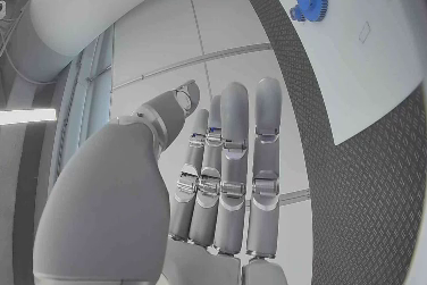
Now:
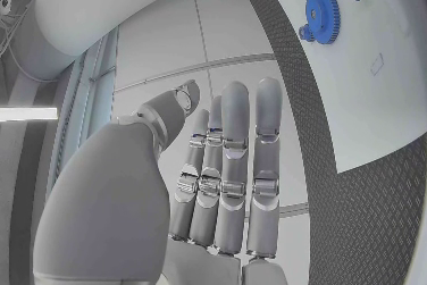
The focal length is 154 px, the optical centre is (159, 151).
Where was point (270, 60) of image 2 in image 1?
[267, 50]
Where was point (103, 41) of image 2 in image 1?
[99, 40]
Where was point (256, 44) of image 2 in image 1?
[252, 35]
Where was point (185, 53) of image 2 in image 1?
[182, 47]
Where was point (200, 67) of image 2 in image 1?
[197, 60]
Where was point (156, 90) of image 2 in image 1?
[153, 85]
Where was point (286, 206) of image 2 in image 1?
[286, 193]
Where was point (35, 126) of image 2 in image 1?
[34, 129]
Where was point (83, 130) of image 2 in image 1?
[82, 130]
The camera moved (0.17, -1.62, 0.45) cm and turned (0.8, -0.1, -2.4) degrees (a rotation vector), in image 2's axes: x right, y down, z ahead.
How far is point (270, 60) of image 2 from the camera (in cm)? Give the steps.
In image 1: (267, 50)
Lens distortion: too large to triangulate
Estimated depth ≈ 89.2 cm
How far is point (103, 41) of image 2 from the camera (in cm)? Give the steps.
In image 1: (99, 40)
Lens distortion: too large to triangulate
Estimated depth ≈ 227.6 cm
